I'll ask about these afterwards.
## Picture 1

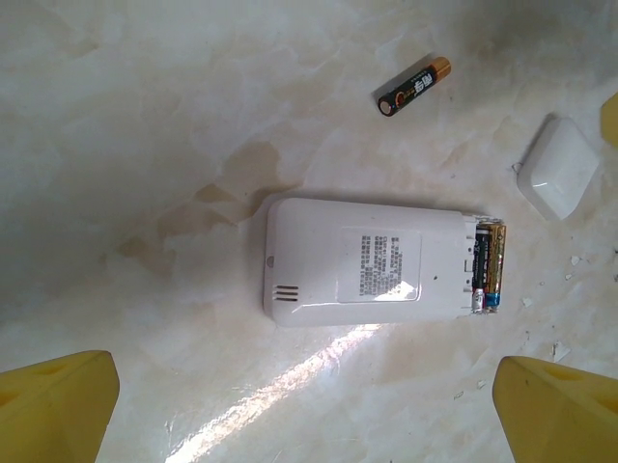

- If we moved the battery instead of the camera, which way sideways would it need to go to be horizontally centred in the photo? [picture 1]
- left
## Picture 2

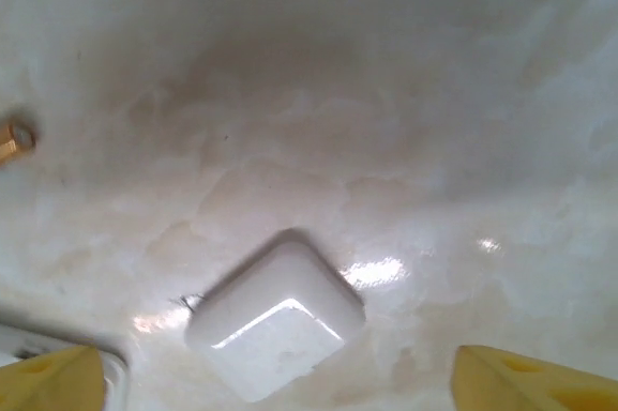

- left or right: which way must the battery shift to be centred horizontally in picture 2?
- right
